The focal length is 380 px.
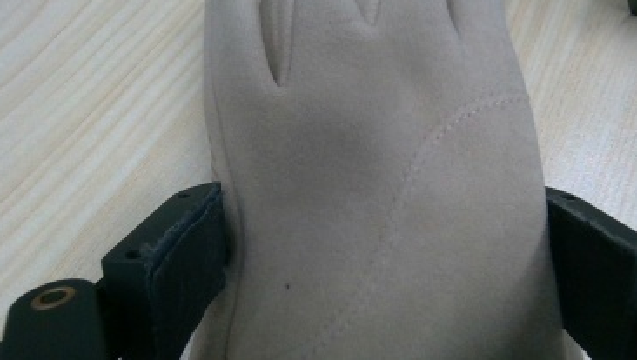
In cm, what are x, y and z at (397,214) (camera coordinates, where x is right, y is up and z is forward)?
(1.7, -0.7, 8.0)

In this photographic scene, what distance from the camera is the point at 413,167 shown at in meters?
0.084

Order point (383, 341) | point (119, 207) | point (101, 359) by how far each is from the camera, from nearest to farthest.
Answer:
point (101, 359) < point (383, 341) < point (119, 207)

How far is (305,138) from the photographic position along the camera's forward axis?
0.092m

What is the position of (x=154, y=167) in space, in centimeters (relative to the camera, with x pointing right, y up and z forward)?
(-5.2, 0.4, 12.3)

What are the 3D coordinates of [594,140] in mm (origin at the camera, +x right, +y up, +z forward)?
(87, 13, 115)

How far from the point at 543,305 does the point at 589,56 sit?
0.098 metres

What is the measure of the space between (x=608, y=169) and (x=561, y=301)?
60 mm

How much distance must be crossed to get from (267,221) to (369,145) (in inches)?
1.17

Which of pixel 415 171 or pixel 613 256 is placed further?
pixel 415 171

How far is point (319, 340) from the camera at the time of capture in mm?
74

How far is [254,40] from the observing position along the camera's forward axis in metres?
0.106

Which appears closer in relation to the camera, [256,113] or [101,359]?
[101,359]

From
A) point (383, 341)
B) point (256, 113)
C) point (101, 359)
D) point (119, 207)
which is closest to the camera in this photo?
point (101, 359)

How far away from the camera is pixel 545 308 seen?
7.4 centimetres

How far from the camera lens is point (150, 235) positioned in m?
0.069

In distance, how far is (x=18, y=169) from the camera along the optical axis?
0.127m

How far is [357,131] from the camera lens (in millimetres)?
89

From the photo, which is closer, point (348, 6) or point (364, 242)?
point (364, 242)

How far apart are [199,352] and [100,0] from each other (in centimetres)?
13.9

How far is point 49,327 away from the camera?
5.5 cm

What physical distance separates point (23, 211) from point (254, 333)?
9.2cm
